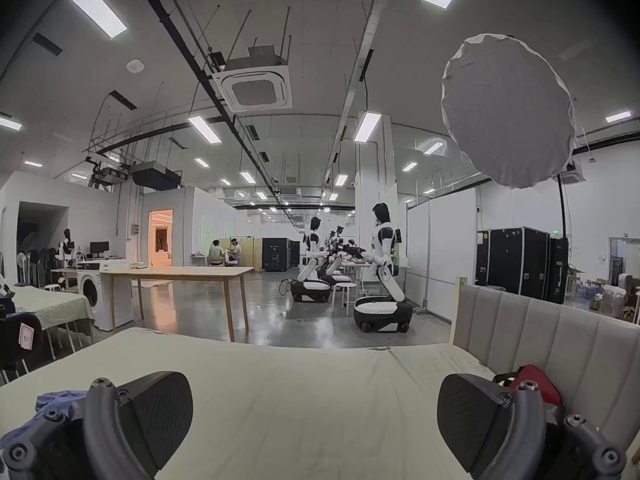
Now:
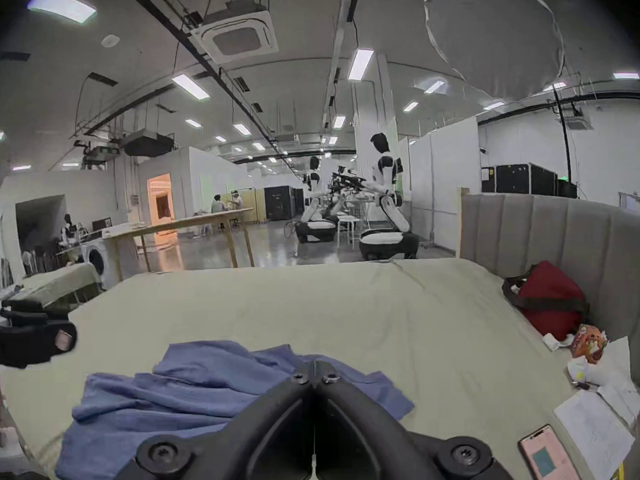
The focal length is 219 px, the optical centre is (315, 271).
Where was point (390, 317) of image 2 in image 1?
[386, 422]
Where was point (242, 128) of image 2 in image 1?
[247, 176]
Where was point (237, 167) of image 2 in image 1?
[238, 212]
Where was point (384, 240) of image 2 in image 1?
[379, 310]
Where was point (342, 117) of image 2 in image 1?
[344, 176]
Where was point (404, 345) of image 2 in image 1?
[397, 452]
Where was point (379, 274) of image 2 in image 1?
[376, 367]
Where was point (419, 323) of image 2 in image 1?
[411, 428]
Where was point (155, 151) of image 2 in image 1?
[162, 185]
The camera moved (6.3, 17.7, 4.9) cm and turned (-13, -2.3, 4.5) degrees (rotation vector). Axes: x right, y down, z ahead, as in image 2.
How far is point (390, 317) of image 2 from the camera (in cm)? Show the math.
Match in image 1: (386, 422)
Lens distortion: too large to triangulate
Estimated depth: about 55.8 cm
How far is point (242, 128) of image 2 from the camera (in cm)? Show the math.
Match in image 1: (247, 176)
Lens distortion: too large to triangulate
Estimated depth: about 613.0 cm
